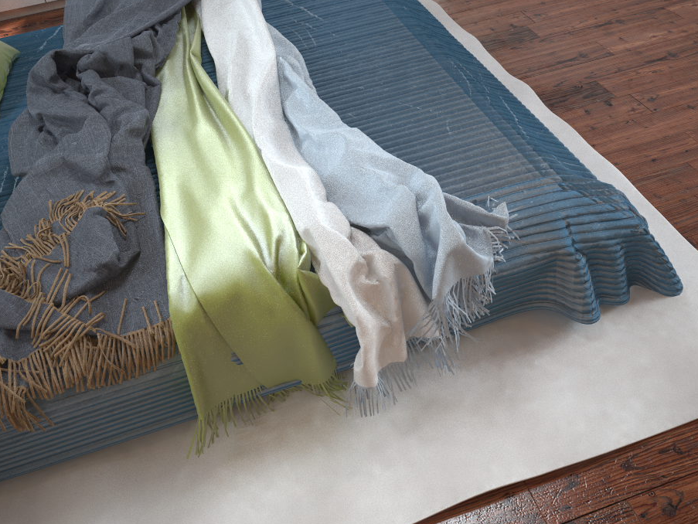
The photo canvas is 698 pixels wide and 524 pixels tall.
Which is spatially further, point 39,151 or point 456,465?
point 39,151

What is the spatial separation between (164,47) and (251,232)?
999mm

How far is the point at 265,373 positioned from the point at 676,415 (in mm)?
858

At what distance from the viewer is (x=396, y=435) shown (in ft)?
4.93

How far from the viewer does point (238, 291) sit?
1.40m

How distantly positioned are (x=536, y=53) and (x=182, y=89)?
1.43 metres

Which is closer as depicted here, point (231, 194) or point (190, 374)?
point (190, 374)

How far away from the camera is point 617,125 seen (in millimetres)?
2198

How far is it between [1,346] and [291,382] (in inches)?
23.4

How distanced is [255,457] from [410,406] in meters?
0.34

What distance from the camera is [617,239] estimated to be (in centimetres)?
157

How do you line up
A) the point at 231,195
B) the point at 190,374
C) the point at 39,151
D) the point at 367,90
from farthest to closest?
the point at 367,90
the point at 39,151
the point at 231,195
the point at 190,374

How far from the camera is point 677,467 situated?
1.40 metres

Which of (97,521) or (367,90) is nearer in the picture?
(97,521)

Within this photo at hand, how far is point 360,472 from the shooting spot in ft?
4.77

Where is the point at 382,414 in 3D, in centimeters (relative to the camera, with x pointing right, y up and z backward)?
(7, -32, -154)

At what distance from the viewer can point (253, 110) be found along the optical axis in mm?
1808

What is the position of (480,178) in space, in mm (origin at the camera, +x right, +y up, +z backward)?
(318, 199, -1618)

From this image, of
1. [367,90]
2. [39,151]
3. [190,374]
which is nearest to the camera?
[190,374]

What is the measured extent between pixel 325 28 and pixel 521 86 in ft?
2.44

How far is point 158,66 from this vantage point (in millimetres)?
2055

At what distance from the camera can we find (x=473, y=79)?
198 centimetres

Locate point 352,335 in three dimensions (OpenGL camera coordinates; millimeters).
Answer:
(7, -156, -1521)
